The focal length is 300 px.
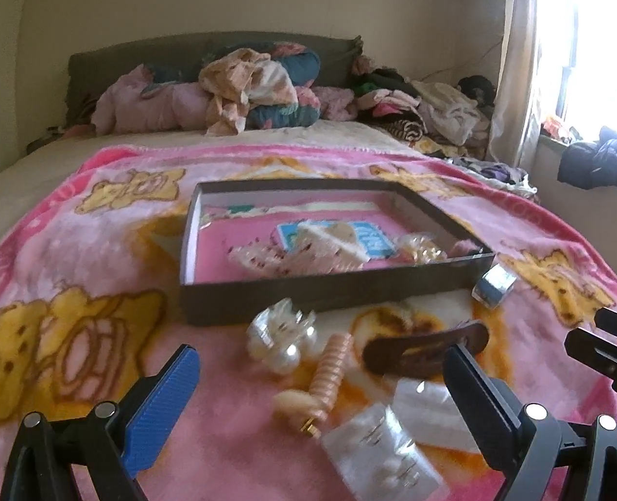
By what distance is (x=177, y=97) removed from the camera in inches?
41.47

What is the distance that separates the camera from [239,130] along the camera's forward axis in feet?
3.432

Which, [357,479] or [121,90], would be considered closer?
[357,479]

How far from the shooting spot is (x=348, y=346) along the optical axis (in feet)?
0.616

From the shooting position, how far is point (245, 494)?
0.368ft

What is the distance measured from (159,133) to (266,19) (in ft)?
4.488

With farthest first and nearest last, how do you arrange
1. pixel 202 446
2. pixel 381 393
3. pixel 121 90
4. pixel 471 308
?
pixel 121 90 > pixel 471 308 > pixel 381 393 > pixel 202 446

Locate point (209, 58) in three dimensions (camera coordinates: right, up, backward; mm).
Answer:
(-555, 1073, -1353)

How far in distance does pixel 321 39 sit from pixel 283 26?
304 millimetres

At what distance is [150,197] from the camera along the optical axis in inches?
16.67

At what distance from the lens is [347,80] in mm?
1839

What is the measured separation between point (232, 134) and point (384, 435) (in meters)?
1.070

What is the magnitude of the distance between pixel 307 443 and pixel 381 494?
0.169ft

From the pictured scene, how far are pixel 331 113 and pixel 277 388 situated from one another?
1.657 metres

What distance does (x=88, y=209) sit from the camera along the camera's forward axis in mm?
382

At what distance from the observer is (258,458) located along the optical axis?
0.131m

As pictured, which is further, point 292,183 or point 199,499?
point 292,183

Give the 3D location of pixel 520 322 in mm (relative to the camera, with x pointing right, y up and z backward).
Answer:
(207, -68, -234)

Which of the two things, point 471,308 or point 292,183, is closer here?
point 471,308

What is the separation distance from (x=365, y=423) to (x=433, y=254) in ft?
0.674

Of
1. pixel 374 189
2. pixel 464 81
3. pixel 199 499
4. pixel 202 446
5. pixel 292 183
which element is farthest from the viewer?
pixel 464 81

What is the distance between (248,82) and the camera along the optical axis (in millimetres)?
1065

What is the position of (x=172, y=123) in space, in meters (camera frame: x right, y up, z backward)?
(-0.585, 0.553, -1.113)
